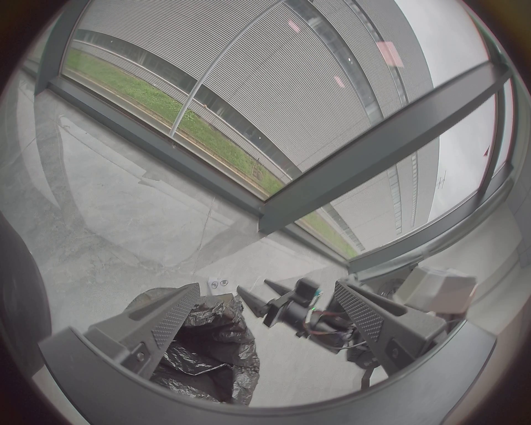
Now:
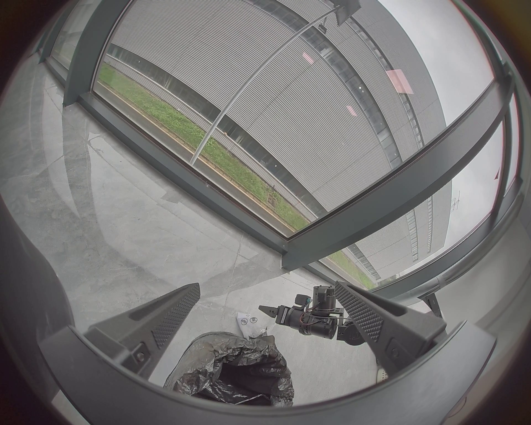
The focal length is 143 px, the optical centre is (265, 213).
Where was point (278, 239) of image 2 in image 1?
[255, 202]
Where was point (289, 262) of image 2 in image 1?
[266, 225]
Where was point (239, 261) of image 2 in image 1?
[210, 224]
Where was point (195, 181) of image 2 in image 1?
[161, 144]
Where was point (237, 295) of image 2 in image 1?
[207, 259]
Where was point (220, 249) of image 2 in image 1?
[189, 211]
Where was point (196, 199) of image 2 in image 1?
[163, 162]
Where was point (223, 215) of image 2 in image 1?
[191, 177]
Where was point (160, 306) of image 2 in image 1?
on the gripper
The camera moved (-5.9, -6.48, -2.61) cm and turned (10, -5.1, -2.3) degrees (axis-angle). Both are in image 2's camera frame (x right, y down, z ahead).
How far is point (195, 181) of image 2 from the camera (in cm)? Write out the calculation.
In image 1: (161, 144)
Lens distortion: too large to triangulate
Depth by eye ≈ 51.3 cm
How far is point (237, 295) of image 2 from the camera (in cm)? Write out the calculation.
In image 1: (207, 259)
Lens distortion: too large to triangulate
Depth by eye ≈ 43.9 cm
